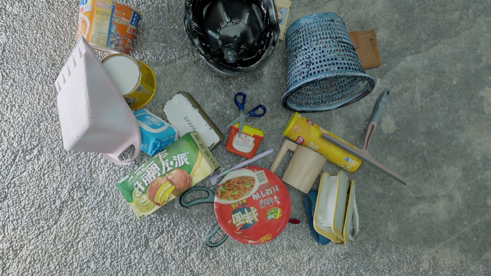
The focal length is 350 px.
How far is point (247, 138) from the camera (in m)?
0.87
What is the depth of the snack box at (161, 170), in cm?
87.3
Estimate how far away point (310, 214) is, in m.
0.89
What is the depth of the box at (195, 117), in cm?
91.3
